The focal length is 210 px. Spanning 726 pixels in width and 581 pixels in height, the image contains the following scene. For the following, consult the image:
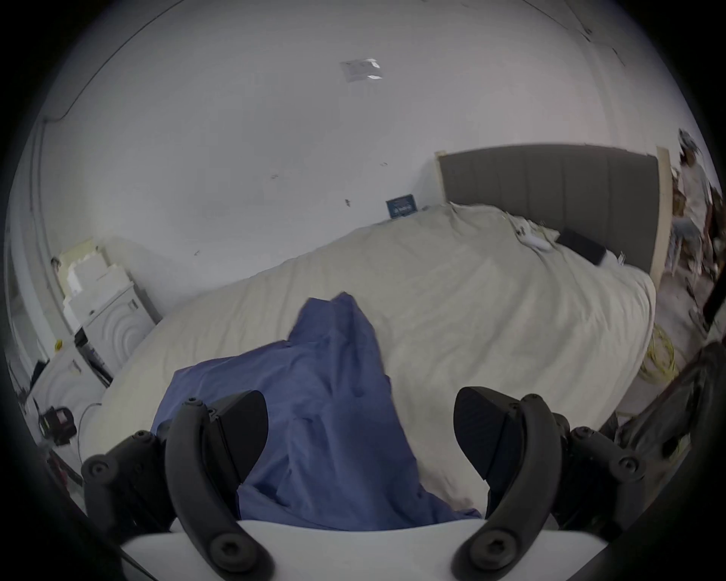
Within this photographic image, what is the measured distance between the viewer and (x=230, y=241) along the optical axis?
110.2 cm

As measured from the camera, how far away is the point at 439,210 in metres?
1.030

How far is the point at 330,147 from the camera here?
1.015 metres

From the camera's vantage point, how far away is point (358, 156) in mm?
1070

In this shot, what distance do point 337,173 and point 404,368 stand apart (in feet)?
3.642

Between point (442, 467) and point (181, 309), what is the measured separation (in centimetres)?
147.8

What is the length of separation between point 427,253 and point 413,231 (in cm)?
25.5

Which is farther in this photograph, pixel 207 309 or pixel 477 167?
pixel 207 309

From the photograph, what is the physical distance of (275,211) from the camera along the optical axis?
1.101 meters

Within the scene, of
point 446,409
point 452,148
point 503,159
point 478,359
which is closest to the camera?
point 446,409

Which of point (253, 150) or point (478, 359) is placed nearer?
point (478, 359)

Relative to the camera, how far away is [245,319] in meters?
0.635

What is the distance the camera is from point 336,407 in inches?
10.97

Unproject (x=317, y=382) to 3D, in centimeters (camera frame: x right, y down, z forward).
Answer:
(-7.4, 14.8, 32.2)

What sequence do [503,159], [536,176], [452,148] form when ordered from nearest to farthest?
1. [536,176]
2. [503,159]
3. [452,148]

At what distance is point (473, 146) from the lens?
3.725 feet

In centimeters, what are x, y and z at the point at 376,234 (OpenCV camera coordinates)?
(6.1, -27.2, 100.6)

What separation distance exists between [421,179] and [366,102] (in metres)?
0.583

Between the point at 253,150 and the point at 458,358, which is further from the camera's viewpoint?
the point at 253,150

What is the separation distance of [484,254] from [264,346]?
2.087 ft

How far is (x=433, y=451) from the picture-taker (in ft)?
0.689

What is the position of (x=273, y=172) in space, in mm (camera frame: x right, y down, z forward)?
(-492, -654, 1009)

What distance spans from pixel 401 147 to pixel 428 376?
4.133ft
